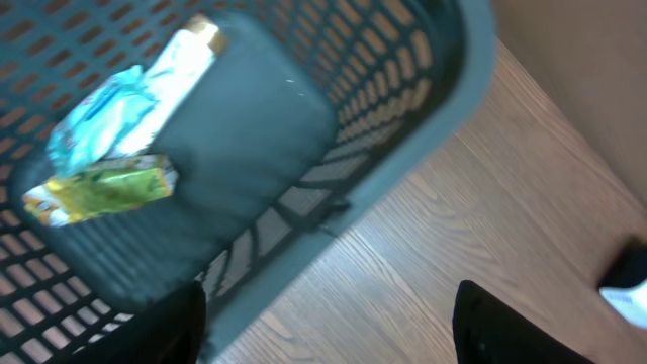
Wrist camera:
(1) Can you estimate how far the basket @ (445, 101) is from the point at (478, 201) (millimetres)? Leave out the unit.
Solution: 356
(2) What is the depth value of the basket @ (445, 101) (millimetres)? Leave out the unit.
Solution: 189
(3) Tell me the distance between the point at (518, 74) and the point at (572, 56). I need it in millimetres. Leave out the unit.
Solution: 72
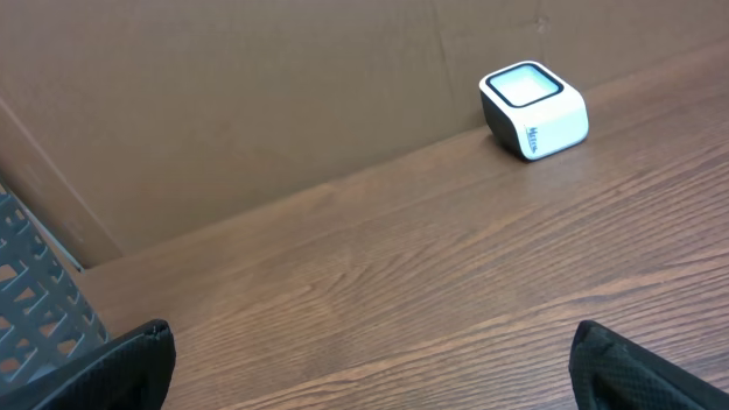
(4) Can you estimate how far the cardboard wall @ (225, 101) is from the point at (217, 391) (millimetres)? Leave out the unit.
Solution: 423
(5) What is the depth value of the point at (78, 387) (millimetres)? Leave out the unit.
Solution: 63
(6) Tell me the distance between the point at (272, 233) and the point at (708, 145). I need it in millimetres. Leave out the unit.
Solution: 522
